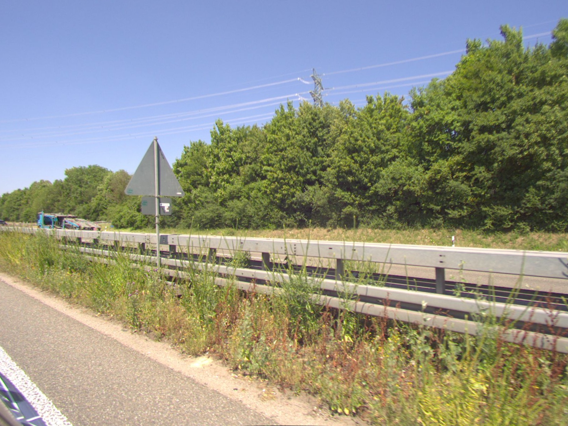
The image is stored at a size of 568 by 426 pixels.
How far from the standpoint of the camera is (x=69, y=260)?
8.38 metres

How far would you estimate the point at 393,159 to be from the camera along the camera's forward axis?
30.4 meters

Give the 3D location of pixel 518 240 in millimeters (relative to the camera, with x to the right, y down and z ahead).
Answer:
(14284, 1632, 21484)

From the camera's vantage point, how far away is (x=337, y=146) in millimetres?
31574

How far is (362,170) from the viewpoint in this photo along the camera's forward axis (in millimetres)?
29364

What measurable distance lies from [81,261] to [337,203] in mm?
24617

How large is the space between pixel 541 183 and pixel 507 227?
310 centimetres

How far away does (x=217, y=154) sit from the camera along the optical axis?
43.2 m

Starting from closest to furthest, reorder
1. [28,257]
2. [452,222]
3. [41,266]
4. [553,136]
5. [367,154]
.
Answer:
[41,266], [28,257], [553,136], [452,222], [367,154]

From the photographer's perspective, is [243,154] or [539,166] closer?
[539,166]

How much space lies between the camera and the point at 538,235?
69.6 ft

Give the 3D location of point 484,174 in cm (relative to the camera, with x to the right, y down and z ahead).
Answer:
(1313, -243, 2320)

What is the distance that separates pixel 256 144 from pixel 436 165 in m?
20.8

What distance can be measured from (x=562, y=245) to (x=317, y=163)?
784 inches

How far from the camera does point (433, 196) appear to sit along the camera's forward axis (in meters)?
25.3

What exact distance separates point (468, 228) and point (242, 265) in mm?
18394

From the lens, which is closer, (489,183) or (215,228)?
(489,183)

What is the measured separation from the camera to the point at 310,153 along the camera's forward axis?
35582mm

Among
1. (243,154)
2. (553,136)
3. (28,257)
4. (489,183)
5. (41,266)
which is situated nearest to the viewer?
(41,266)

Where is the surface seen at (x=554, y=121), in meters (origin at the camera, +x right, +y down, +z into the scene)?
(15.46, -5.07, 20.17)

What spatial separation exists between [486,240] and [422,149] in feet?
27.2

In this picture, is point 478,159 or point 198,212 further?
point 198,212

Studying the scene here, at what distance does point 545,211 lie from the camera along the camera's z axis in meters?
21.0
